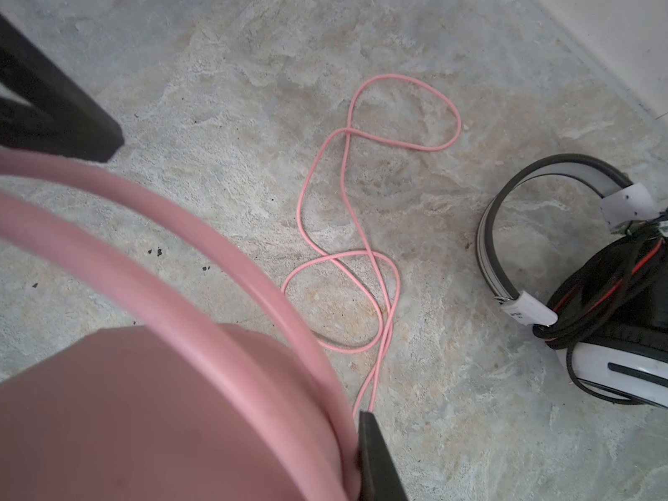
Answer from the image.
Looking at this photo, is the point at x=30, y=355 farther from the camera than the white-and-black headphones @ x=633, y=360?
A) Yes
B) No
A) Yes
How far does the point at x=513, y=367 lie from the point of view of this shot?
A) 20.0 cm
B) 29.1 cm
B) 29.1 cm
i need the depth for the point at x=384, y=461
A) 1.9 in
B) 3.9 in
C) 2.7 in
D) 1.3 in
C) 2.7 in
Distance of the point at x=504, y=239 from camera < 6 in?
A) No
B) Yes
A) No
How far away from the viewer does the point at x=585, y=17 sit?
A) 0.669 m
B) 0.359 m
B) 0.359 m
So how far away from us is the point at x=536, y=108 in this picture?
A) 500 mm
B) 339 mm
B) 339 mm
